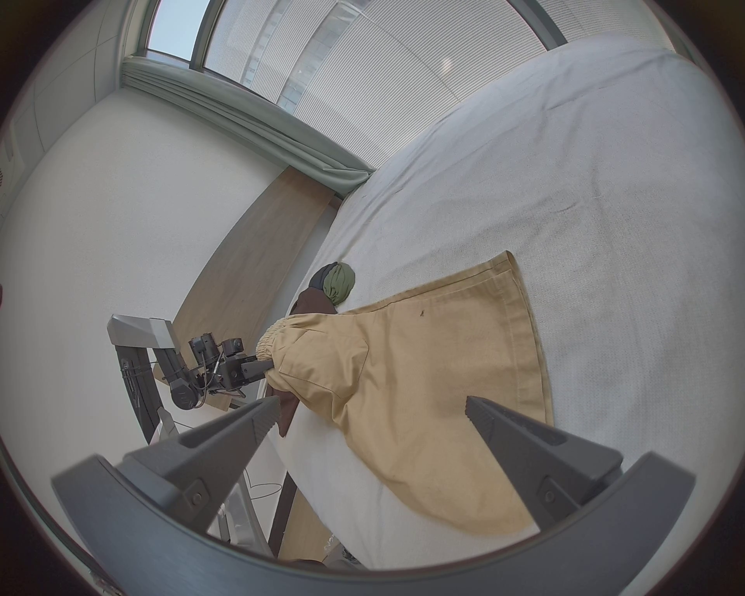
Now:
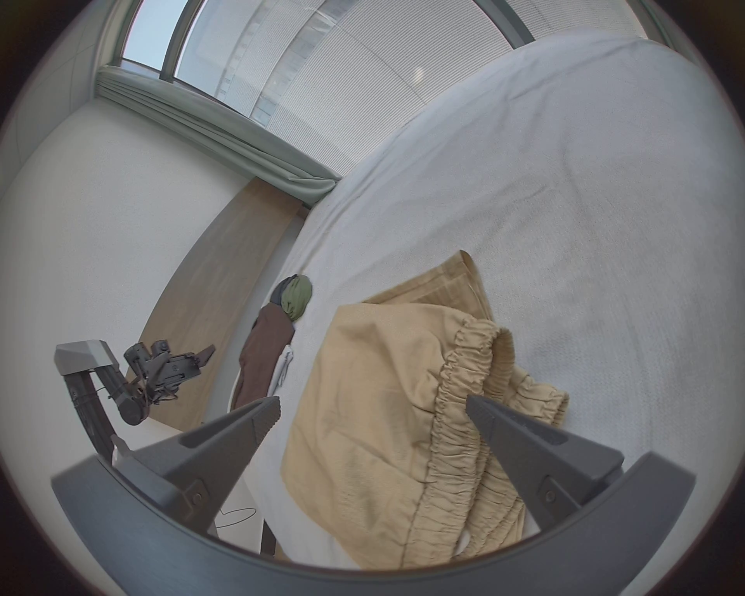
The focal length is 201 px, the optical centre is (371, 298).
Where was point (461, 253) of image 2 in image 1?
[506, 253]
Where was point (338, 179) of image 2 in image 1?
[371, 171]
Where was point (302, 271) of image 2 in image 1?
[341, 259]
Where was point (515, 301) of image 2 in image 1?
[548, 294]
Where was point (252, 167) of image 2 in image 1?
[287, 157]
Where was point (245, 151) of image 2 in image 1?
[280, 141]
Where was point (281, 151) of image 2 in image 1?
[315, 142]
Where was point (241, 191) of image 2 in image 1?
[276, 180]
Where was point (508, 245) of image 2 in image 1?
[544, 249]
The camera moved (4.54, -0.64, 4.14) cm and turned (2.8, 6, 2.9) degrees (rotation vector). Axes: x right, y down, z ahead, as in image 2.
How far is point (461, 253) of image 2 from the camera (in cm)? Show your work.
Same point in image 1: (506, 253)
Lens distortion: too large to triangulate
Depth by eye ≈ 17.3 cm
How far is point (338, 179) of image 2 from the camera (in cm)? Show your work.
Same point in image 1: (371, 171)
Lens distortion: too large to triangulate
Depth by eye ≈ 115.3 cm
